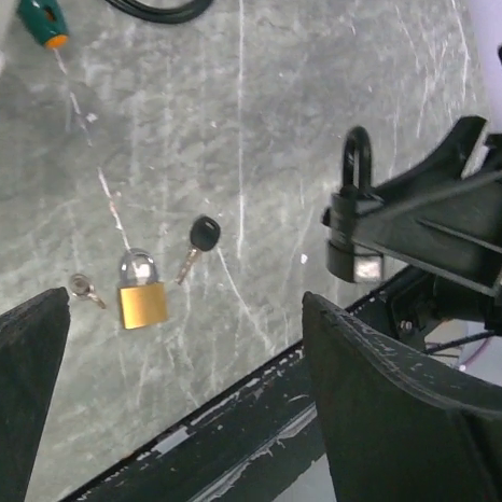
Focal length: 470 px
[request] Looking at this image, would you say the small silver key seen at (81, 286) sits to the right of the gripper? True or false?
[reply] false
[request] Would the brass padlock be too far for the gripper if its fingertips can move just 90 mm? True or false?
[reply] true
[request] fingertips past the small silver key after moving the gripper 63 mm forward? True or false?
[reply] false
